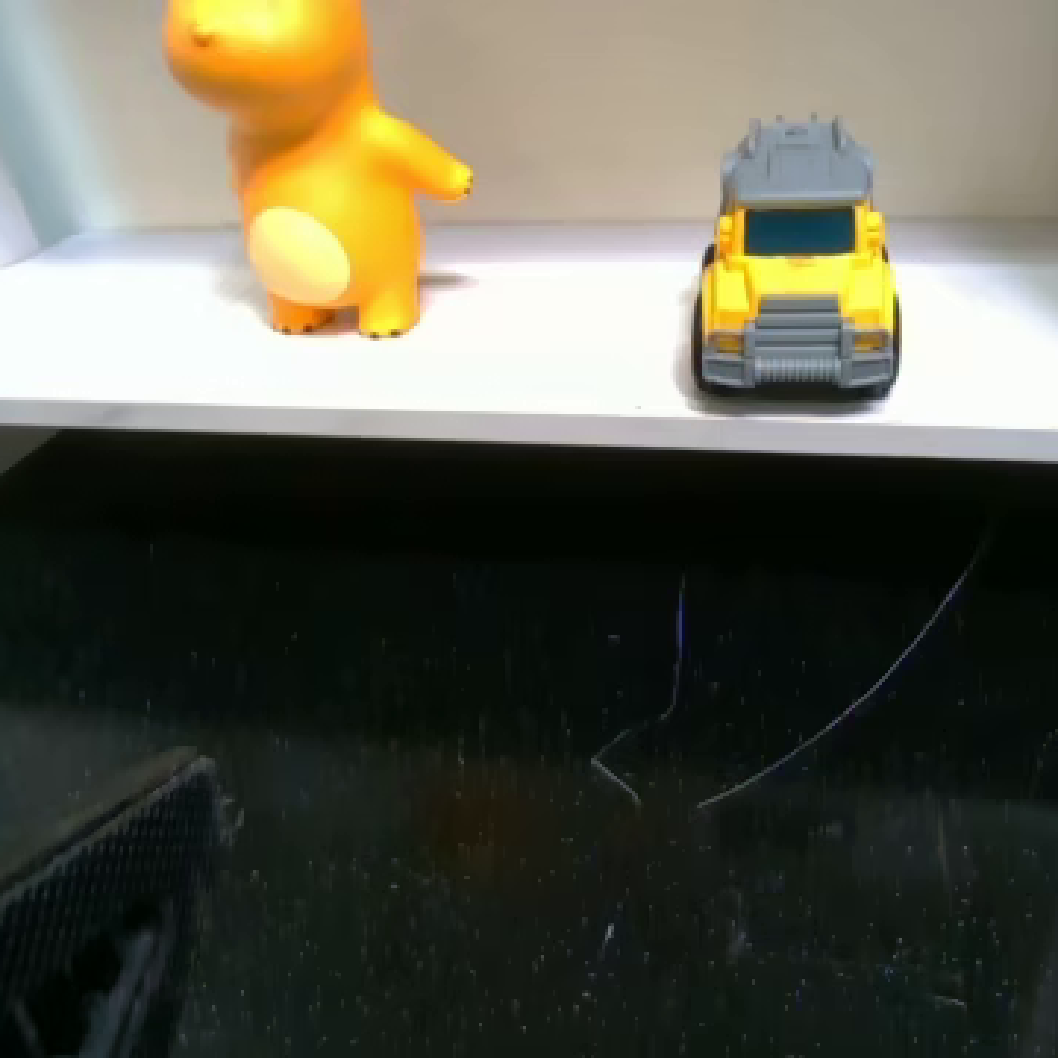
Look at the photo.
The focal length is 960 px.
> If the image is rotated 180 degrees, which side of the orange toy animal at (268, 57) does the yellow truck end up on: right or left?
left
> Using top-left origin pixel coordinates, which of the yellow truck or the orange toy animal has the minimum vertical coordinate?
the orange toy animal
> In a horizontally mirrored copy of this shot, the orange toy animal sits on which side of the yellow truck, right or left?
right
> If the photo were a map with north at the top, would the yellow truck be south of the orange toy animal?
yes
